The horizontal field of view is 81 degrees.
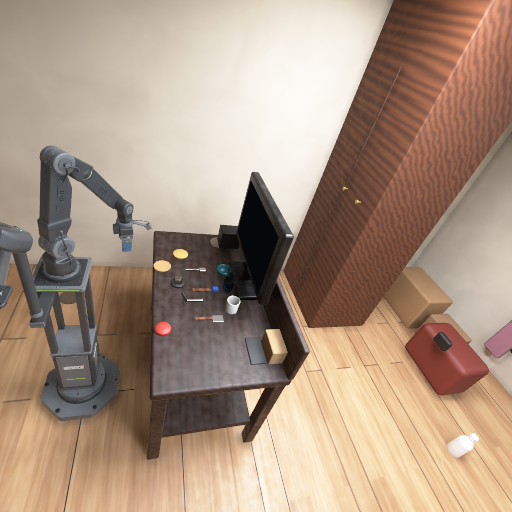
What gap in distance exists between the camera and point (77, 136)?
184.7 cm

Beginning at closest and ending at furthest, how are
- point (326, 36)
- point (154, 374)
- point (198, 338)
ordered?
1. point (154, 374)
2. point (198, 338)
3. point (326, 36)

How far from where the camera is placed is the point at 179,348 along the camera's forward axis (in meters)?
1.310

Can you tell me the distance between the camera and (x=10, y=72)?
1.581 m

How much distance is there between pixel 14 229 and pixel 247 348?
1.025 m

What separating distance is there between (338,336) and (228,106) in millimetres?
1968

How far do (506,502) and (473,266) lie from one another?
182.1 centimetres

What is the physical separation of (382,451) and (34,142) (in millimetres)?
2868

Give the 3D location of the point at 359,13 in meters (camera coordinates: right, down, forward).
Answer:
(0.612, -1.435, 1.778)

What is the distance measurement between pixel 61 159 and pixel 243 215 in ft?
3.099

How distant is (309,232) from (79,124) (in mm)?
1808

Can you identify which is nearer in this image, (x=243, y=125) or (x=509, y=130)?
(x=243, y=125)

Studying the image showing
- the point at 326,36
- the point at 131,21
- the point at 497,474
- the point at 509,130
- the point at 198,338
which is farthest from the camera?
the point at 509,130

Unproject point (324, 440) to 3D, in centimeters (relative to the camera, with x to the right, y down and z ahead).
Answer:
(42.3, 113.8, 185.5)

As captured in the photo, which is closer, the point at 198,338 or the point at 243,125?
the point at 198,338

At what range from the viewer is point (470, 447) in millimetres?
1899

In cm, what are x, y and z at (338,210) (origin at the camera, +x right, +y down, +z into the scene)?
(60.4, -33.3, 220.0)

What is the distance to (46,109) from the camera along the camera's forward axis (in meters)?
1.722

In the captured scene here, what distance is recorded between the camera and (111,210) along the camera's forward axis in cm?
221.0

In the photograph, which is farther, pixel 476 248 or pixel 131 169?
pixel 476 248

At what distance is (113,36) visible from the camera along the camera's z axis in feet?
5.201

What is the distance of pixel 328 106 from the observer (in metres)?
2.091

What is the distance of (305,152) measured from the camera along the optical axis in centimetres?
227.5
